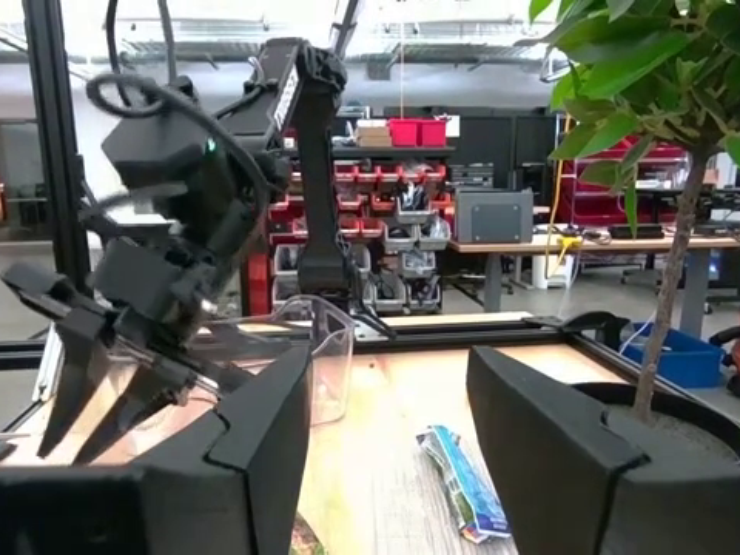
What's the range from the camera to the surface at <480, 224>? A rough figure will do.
2386 mm
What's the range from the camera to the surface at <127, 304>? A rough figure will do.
289 mm
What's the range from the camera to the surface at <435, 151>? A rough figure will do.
2489 mm
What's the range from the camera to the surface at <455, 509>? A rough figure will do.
400 mm
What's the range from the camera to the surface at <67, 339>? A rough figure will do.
292 mm
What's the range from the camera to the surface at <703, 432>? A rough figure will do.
352 mm
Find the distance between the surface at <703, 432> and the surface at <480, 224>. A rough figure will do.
2085 mm
